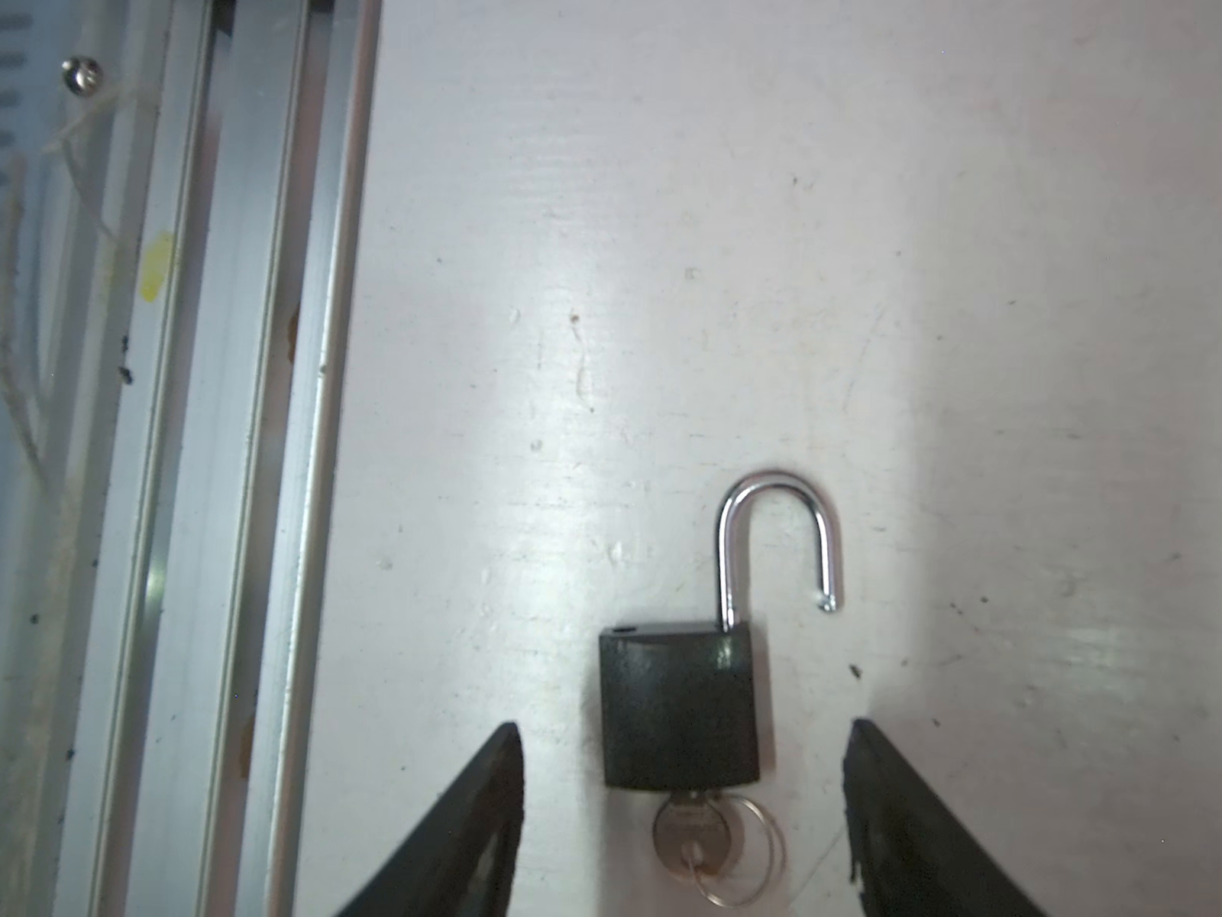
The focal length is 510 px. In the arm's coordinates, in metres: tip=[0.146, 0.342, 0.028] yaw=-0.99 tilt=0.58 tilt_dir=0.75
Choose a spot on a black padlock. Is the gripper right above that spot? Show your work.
Black padlock: pixel (679, 715)
Spot straight below the gripper: (674, 731)
Gap right in the image ≈ 0.002 m
Gap up in the image ≈ 0.003 m
Image right, in the arm's axes = (cos(yaw), sin(yaw)) = (cos(-0.99), sin(-0.99)) = (0.549, -0.836)
Image up, in the arm's axes = (-sin(yaw), cos(yaw)) = (0.836, 0.549)
Move = gap right · image right + gap up · image up = 0.002 · (0.549, -0.836) + 0.003 · (0.836, 0.549) = (0.004, 0.000) m
Goal = tip + move = (0.146, 0.342) + (0.004, 0.000) = (0.150, 0.342) m
Distance to move = √(0.004² + 0.000²) = 0.004 m
Lined up (within 0.02 m)? 0.004 < 0.02, so yes
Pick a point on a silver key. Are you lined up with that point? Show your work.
Silver key: pixel (690, 845)
Spot straight below the gripper: (674, 731)
Gap right in the image ≈ 0.003 m
Gap up in the image ≈ -0.026 m
Image right, in the arm's axes = (cos(yaw), sin(yaw)) = (cos(-0.99), sin(-0.99)) = (0.549, -0.836)
Image up, in the arm's axes = (-sin(yaw), cos(yaw)) = (0.836, 0.549)
Move = gap right · image right + gap up · image up = 0.003 · (0.549, -0.836) + (-0.026) · (0.836, 0.549) = (-0.020, -0.017) m
Goal = tip + move = (0.146, 0.342) + (-0.020, -0.017) = (0.126, 0.325) m
Distance to move = √((-0.020)² + (-0.017)²) = 0.026 m
Lined up (within 0.02 m)? 0.026 ≥ 0.02, so no
